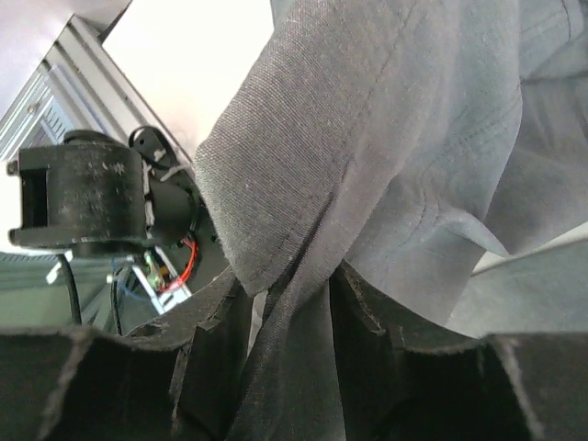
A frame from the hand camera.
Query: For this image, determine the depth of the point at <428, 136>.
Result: Roughly 15.1 cm from the viewpoint.
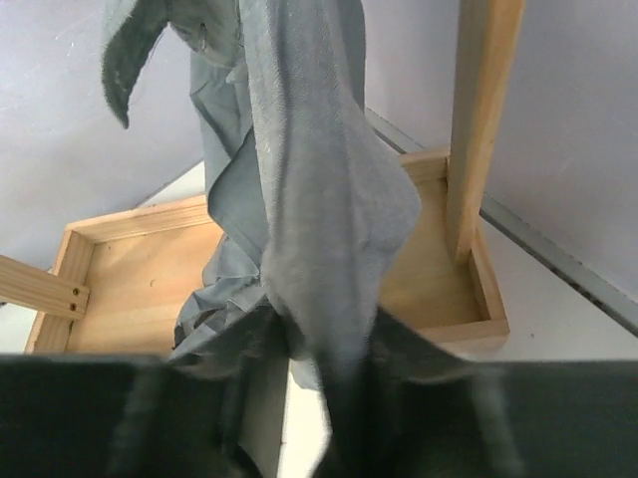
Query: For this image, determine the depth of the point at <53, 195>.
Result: Roughly 61.0 cm from the viewpoint.
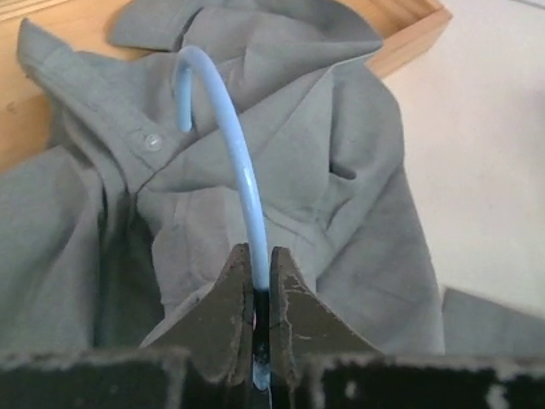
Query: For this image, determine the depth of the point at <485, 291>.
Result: Roughly 45.7 cm from the viewpoint.
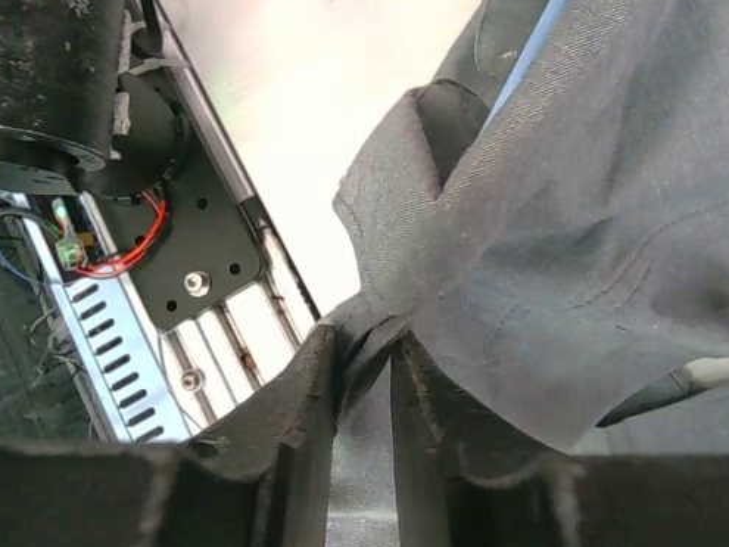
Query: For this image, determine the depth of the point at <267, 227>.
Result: Roughly 31.3 cm from the viewpoint.
